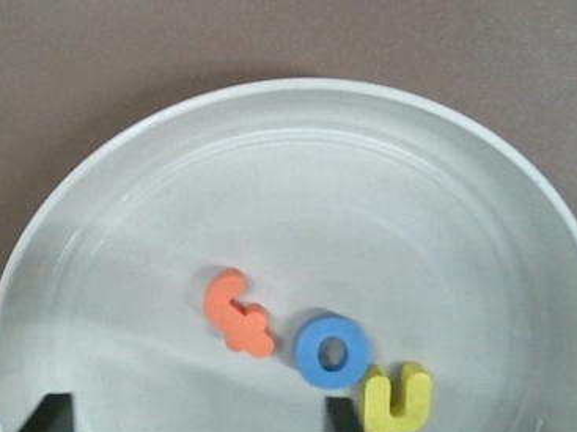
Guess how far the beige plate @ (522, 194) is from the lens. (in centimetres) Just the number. 18.9
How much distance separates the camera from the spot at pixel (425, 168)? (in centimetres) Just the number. 19.2
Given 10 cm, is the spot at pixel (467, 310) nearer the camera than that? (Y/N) N.
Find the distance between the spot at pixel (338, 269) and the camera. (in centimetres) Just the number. 20.6
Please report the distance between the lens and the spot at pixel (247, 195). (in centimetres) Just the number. 19.6
